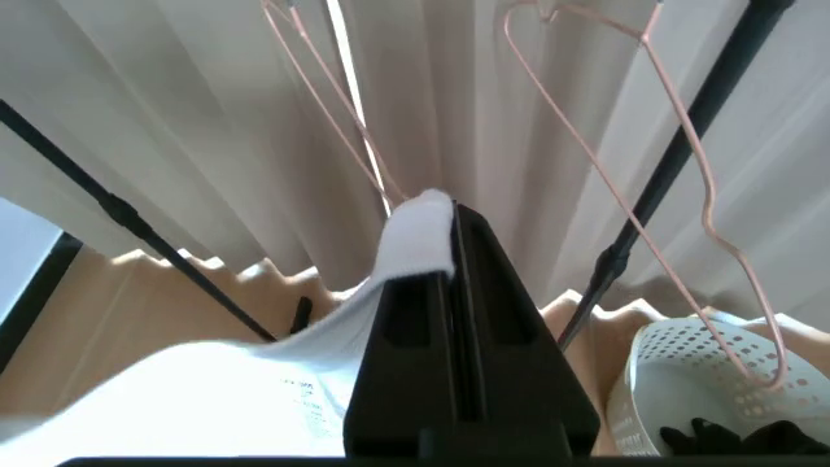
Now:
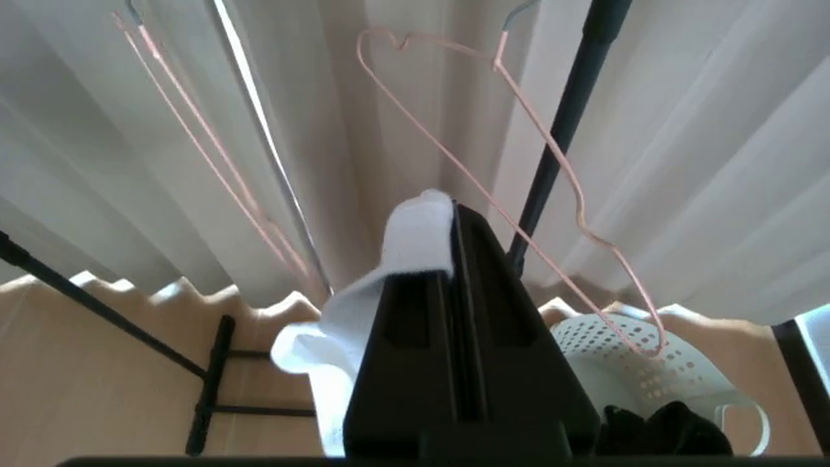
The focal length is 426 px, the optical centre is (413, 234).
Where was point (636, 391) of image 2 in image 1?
[730, 405]
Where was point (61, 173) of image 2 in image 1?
[171, 156]
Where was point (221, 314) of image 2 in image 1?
[299, 295]
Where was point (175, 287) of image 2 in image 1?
[259, 267]
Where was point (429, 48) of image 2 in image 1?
[533, 30]
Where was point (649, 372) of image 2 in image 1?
[747, 386]
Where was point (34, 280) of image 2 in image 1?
[141, 254]
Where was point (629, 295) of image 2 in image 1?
[724, 301]
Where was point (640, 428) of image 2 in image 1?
[734, 446]
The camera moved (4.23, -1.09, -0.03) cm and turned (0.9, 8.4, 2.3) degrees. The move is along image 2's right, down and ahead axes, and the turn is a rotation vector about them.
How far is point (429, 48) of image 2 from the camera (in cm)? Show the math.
Match in image 1: (533, 30)
Lens distortion: small
With the camera's turn undone = (533, 30) rotated by (-0.9, -8.4, -2.3) degrees = (459, 41)
Disparity in x = 459 − 429 = 30 px
Pixels from centre = 459 − 413 = 46 px
Depth = (focal length × move right − pixels from centre × move ahead) / disparity = (426 × 4.23 − 46 × (-0.03)) / 30 = (1801.98 − (-1.38)) / 30 = 1803.36 / 30 = 60.1 cm
